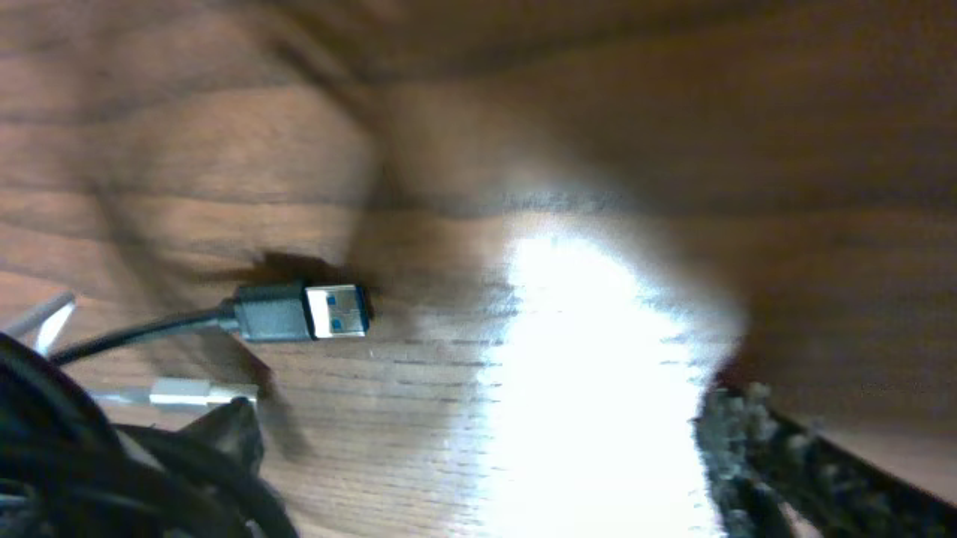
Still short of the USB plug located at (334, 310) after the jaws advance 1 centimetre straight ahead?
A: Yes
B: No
A

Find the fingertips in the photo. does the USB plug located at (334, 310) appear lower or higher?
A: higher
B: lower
A

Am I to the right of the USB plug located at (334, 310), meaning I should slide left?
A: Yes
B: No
A

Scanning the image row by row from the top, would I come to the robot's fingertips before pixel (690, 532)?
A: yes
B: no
A

